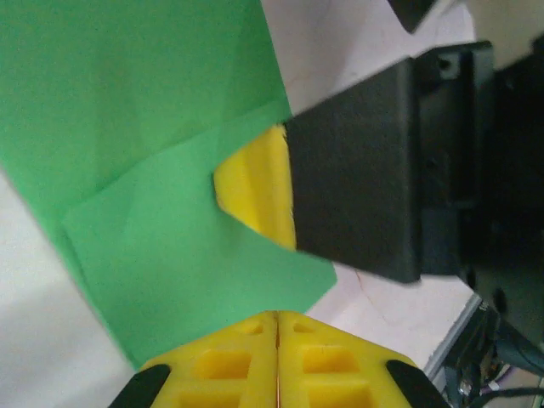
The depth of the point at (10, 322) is 3.4 inches.
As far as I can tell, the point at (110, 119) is 3.8 inches from the camera.
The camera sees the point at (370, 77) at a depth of 3.3 inches.
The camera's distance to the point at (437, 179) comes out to 3.5 inches.
